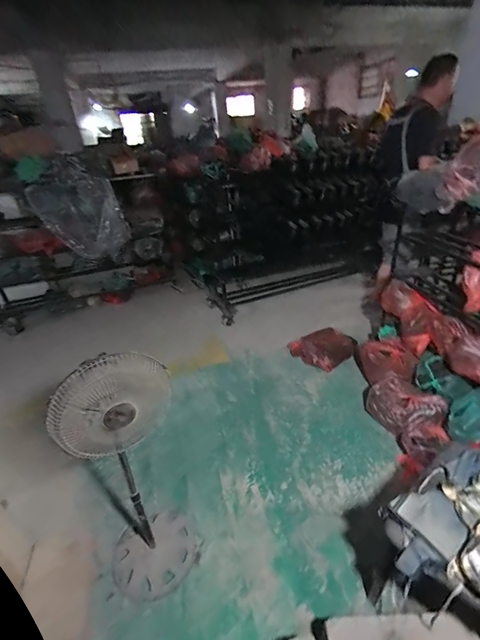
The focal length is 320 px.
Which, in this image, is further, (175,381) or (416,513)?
(175,381)

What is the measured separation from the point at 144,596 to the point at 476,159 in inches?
80.82

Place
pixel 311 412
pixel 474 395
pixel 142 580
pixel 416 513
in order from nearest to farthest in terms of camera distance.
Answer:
pixel 416 513, pixel 142 580, pixel 474 395, pixel 311 412

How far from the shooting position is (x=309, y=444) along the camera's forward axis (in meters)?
1.606

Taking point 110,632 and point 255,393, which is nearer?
point 110,632

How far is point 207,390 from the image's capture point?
1.867 metres

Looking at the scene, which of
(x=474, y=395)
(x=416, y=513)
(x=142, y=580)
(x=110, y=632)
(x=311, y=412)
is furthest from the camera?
(x=311, y=412)

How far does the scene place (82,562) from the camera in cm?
120.0

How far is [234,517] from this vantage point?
1314 millimetres

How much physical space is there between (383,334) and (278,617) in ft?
5.038

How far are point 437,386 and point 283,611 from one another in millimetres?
1214

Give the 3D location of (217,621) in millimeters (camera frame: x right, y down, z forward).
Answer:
(-75, 1015, 1060)

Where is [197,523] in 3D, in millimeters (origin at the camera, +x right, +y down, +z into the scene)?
(-177, 841, 1302)

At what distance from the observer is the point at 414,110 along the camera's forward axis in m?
1.930

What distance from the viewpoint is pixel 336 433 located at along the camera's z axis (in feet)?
5.513

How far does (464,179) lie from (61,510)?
2.120 meters

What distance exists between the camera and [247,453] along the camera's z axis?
158.1 centimetres

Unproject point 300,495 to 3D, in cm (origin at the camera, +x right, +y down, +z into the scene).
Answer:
(26.7, 77.9, 139.7)

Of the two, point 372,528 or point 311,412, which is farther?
point 311,412

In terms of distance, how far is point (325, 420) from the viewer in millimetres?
1750

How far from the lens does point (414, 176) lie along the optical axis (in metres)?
1.648

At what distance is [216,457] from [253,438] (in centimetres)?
21.2

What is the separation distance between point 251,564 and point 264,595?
9.8 centimetres
